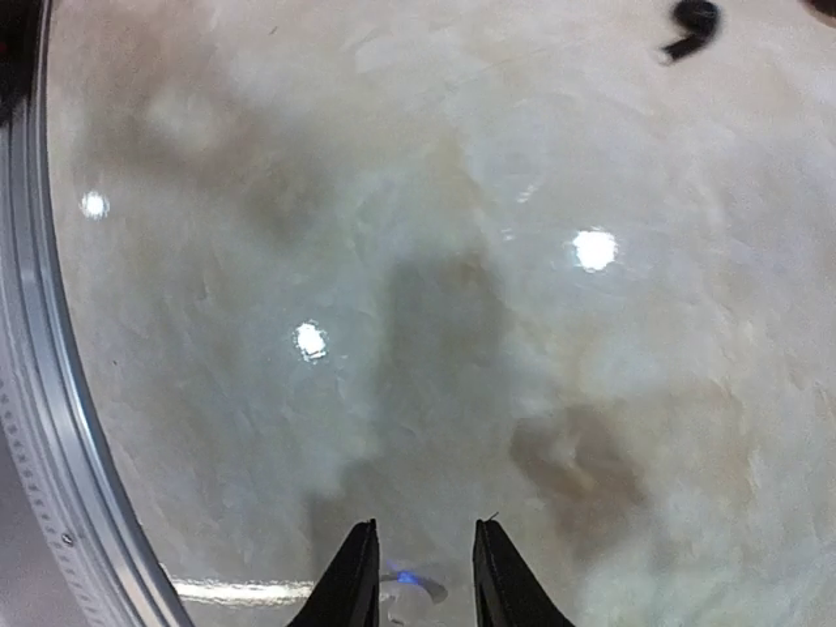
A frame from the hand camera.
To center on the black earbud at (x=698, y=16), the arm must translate right.
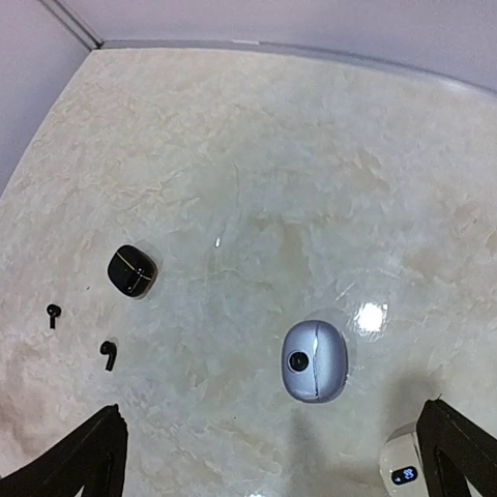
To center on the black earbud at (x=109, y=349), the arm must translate left.
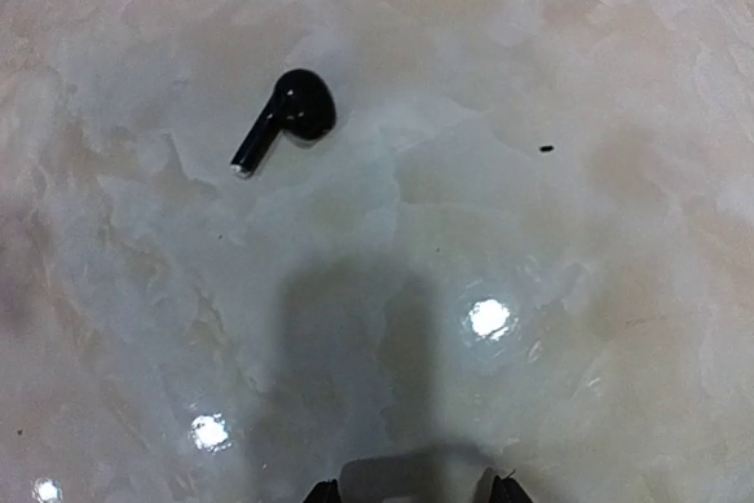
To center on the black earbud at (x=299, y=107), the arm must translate left.
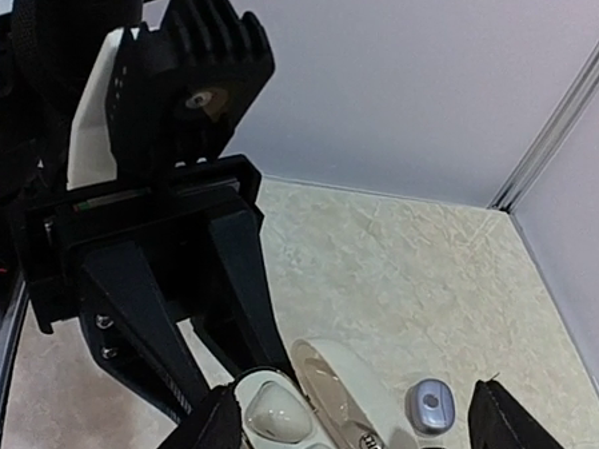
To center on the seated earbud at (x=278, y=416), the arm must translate left.
